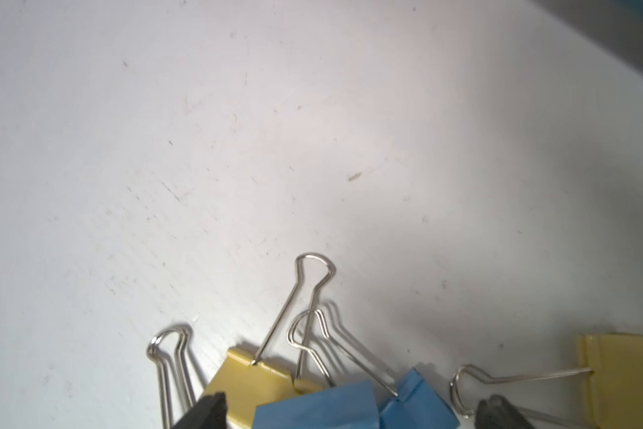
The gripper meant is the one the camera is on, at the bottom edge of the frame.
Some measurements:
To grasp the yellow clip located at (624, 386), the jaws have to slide right.
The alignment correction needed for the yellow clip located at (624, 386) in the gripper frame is 111 mm to the right and 28 mm down.
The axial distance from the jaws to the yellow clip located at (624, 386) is 31 mm.
